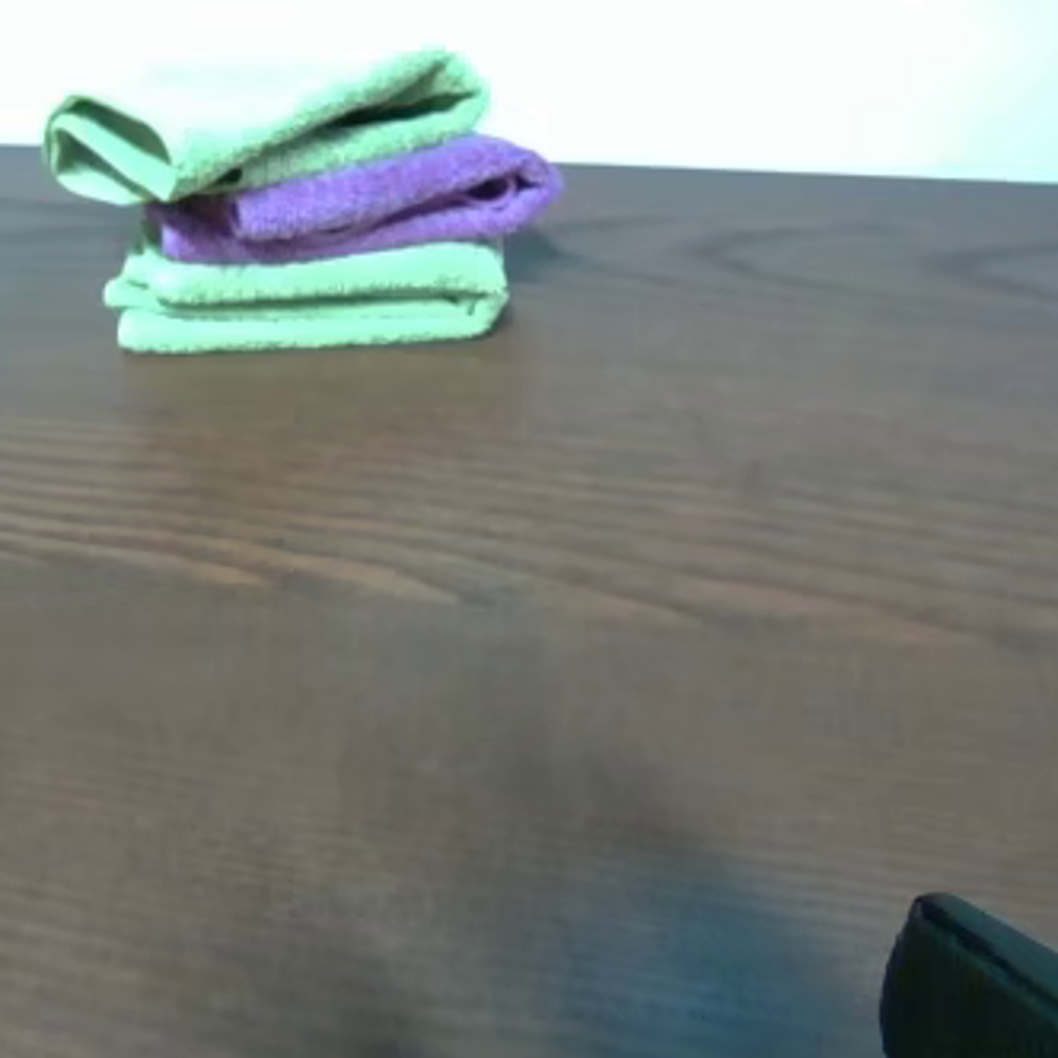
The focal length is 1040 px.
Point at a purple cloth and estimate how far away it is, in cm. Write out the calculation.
Pixel: (463, 189)
Edge pixels: (170, 254), (556, 170)
Size in the image = √((556 − 170)² + (254 − 170)²) = 395 px
True size ≈ 16.1 cm
Distance = focal length × true size ÷ size in the image = 1040 × 16.1 ÷ 395 = 42.4 cm
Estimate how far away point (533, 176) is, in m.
0.422
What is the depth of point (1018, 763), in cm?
27.2
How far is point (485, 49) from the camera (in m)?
0.582
